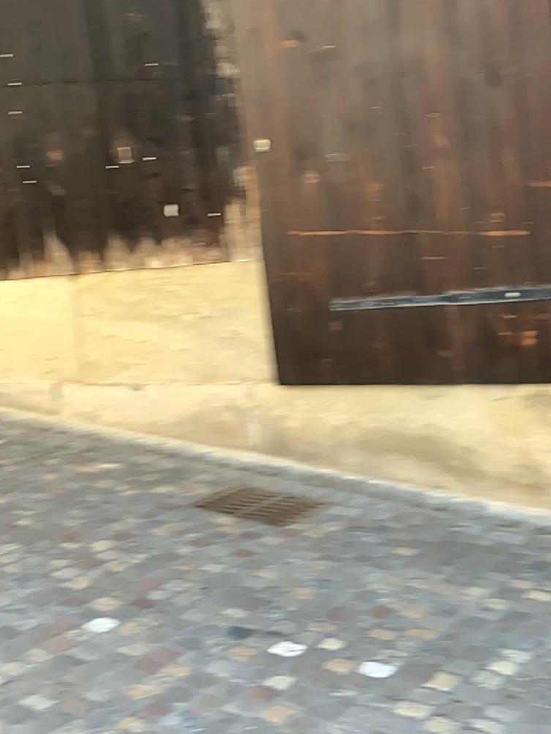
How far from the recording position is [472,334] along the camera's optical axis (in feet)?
15.9

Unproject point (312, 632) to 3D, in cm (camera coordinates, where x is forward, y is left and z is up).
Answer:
(377, -12, -84)

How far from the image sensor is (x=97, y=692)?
3.38 metres

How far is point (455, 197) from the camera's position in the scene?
4781 mm

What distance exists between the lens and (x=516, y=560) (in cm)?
431

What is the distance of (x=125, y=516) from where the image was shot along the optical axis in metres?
4.86

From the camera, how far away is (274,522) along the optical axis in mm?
4800

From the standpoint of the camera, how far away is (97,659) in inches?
141

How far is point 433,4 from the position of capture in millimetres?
4679

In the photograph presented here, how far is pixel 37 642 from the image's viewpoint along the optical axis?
370 cm
